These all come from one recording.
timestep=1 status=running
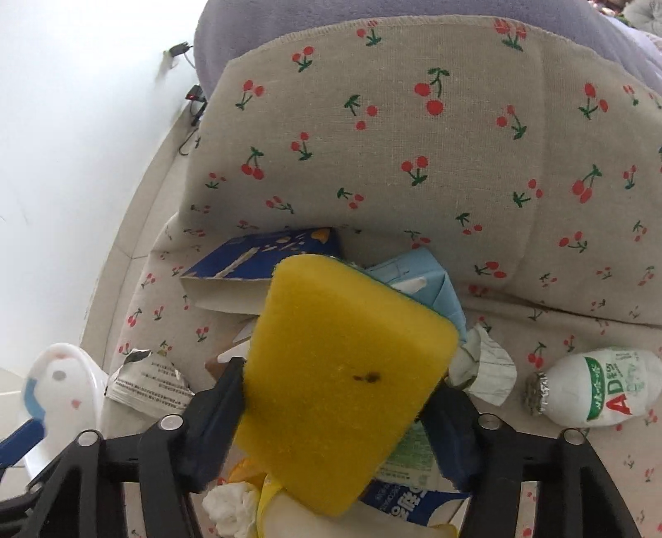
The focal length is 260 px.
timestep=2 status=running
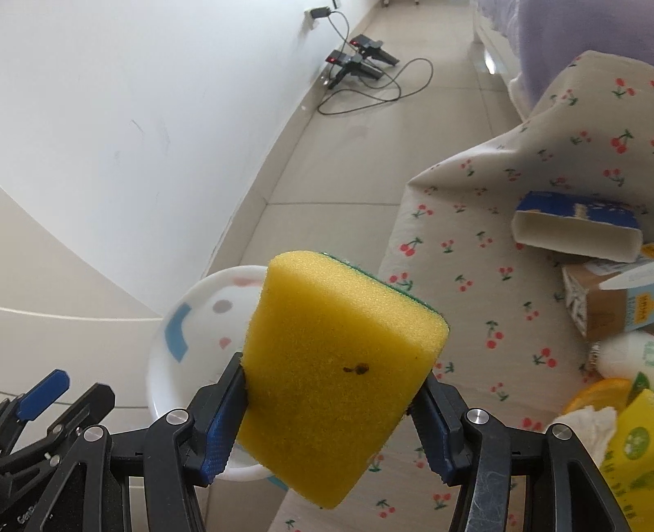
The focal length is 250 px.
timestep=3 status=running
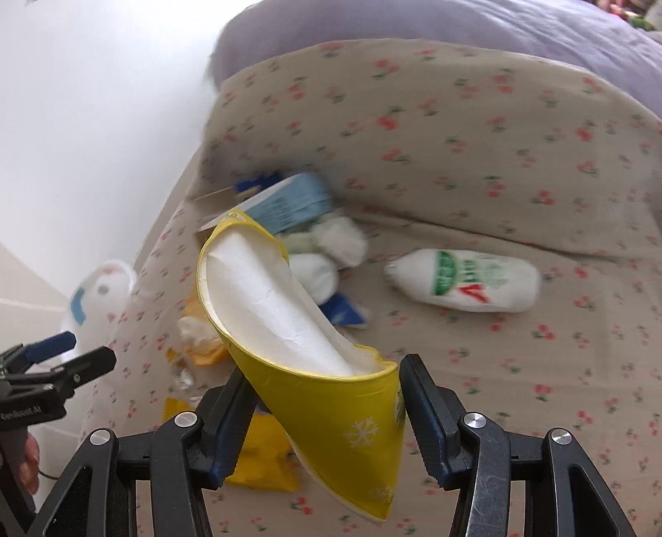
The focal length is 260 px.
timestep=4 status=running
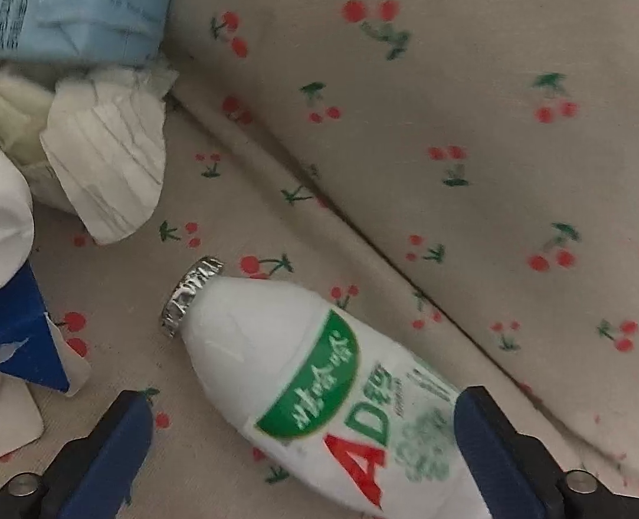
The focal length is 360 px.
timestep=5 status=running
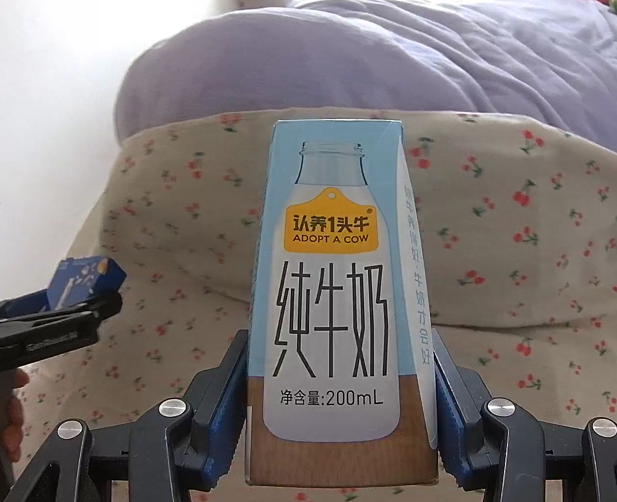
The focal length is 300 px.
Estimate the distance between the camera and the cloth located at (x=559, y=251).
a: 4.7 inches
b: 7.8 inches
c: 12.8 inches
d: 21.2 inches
b
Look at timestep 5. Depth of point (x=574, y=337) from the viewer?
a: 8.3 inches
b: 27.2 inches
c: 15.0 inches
a
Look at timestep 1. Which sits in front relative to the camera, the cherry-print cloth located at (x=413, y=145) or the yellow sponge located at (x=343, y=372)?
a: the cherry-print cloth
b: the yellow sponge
b
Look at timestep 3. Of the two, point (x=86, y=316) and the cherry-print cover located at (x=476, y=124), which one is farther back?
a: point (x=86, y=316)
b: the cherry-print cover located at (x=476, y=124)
a
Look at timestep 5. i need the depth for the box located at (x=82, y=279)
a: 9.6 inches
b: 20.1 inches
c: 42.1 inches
a
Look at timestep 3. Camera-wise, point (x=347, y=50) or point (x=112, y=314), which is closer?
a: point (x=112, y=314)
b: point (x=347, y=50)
b
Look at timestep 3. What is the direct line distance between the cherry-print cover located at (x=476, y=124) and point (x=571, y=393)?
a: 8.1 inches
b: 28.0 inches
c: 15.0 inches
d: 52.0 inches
a
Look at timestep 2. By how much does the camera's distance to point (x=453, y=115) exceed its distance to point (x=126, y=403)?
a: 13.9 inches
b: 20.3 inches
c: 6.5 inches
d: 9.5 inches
b
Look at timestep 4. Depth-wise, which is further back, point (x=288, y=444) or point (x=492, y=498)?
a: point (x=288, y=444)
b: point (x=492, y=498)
a
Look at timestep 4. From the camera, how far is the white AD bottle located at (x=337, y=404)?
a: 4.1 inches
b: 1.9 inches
a
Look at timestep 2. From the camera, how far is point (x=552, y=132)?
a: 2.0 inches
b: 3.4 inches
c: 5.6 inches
c
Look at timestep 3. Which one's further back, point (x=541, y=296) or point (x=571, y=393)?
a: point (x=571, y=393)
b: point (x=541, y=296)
b
